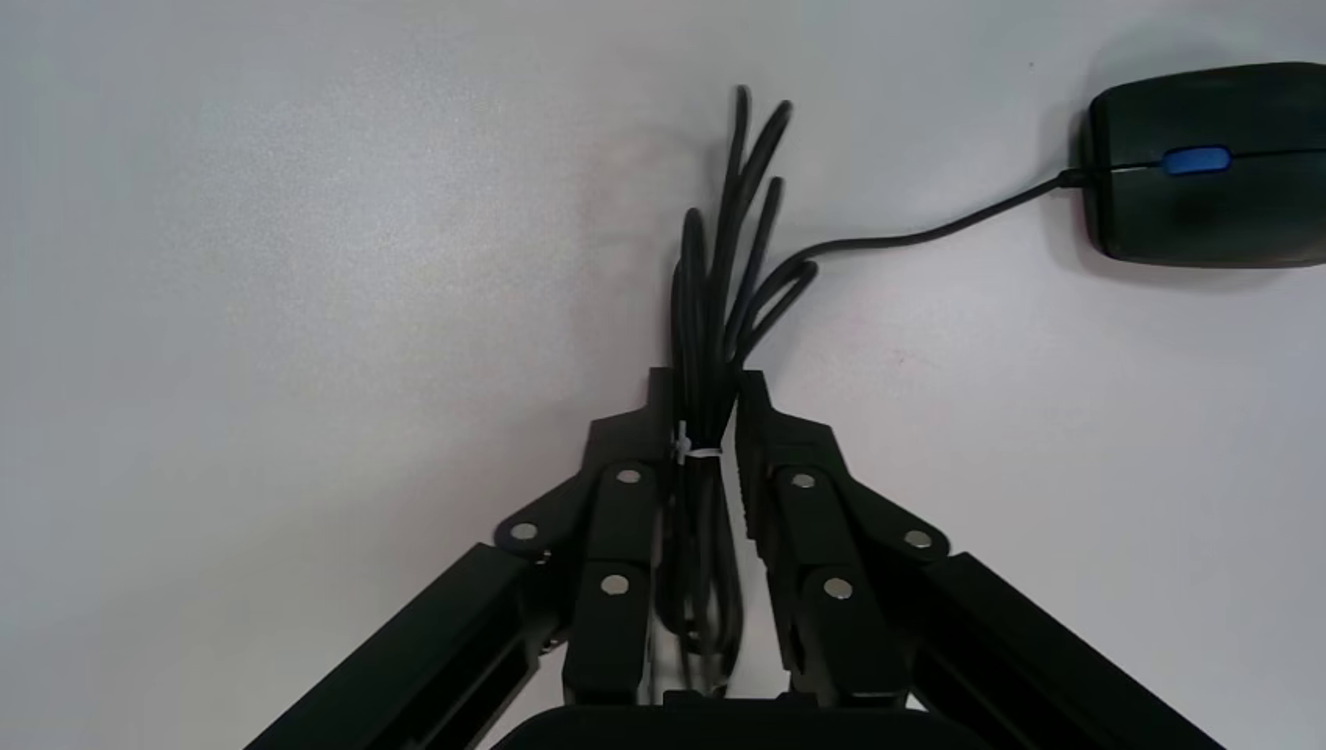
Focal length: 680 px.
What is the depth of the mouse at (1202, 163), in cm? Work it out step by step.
Actual size: about 5.3 cm
Endpoints: (1202, 71), (1202, 266)
Size in pixels = 266 - 71 = 195 px
Depth = focal length * actual size / size in pixels = 680 * 5.3 / 195 = 18.5 cm
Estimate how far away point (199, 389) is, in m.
0.164
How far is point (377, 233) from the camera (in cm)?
16.9
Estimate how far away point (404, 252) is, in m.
0.170
